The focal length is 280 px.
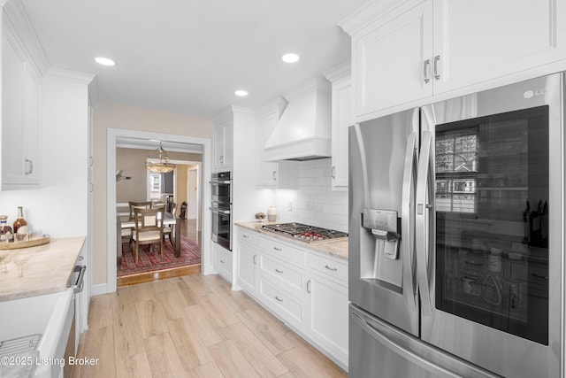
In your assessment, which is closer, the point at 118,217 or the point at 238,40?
the point at 238,40

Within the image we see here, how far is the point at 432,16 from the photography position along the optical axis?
1317mm

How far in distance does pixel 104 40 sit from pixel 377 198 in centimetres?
222

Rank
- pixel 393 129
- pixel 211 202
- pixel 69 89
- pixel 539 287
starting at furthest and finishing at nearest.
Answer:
pixel 211 202 → pixel 69 89 → pixel 393 129 → pixel 539 287

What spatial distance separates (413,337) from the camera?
1.32m

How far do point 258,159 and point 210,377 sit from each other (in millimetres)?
2476

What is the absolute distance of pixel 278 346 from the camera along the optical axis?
7.93ft

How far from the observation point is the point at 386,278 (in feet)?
4.83

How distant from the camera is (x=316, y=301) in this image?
2.32 m

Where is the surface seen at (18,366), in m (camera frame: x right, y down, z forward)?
(-0.91, 0.61, 0.97)

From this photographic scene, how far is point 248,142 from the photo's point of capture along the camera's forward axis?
3803 millimetres

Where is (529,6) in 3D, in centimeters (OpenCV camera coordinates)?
(88, -65, 100)

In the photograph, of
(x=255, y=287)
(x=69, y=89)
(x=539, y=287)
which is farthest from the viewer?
(x=255, y=287)

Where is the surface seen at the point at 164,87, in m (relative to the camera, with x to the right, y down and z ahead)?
(-1.26, -1.09, 2.99)

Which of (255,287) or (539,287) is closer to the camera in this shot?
(539,287)

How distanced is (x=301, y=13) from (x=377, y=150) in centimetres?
100

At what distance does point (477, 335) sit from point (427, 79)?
1118 mm

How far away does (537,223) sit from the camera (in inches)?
37.2

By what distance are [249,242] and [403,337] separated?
2280 mm

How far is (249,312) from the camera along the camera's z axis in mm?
3066

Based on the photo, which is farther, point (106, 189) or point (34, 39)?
point (106, 189)

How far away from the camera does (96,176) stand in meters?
3.51

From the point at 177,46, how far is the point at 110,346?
2.54 meters
